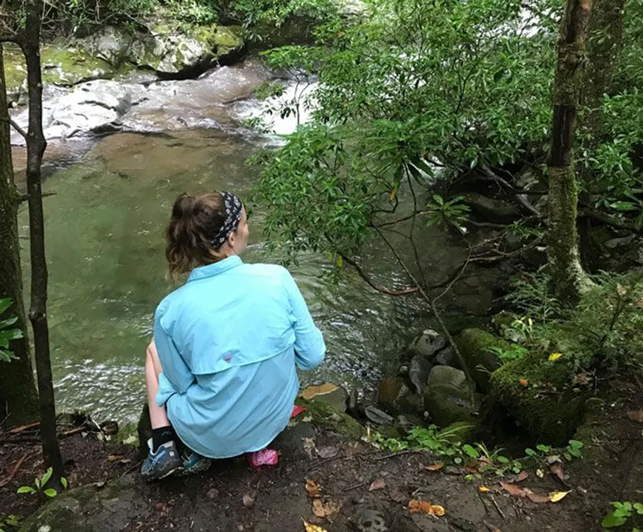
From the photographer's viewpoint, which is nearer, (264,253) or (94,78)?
(264,253)

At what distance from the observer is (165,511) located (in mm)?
2357

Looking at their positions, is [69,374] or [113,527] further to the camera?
[69,374]

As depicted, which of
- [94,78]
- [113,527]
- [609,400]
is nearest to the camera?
[113,527]

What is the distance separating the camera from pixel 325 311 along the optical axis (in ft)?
20.0

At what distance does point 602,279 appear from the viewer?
362 centimetres

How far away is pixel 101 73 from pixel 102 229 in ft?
22.3

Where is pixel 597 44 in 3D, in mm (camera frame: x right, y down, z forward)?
(2376, -1913, 4402)

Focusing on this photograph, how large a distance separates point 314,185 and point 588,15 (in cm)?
220

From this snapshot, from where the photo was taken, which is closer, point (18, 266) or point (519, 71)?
point (18, 266)

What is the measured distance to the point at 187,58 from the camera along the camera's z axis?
13352 mm

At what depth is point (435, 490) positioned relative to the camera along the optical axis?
2.46 m

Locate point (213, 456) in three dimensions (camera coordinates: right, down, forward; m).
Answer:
(-0.51, 0.90, 2.41)

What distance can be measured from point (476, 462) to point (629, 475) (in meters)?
0.70

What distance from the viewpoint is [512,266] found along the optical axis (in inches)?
254

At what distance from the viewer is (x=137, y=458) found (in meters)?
3.04

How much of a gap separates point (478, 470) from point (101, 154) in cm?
999

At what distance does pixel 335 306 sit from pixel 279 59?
2827mm

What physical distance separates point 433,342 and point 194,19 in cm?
1232

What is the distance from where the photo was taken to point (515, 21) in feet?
15.0

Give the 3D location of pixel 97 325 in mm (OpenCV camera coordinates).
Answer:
(-2581, 689, 5879)

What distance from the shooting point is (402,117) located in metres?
4.34

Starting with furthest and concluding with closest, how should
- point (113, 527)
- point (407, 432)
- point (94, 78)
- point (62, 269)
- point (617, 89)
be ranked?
1. point (94, 78)
2. point (62, 269)
3. point (617, 89)
4. point (407, 432)
5. point (113, 527)
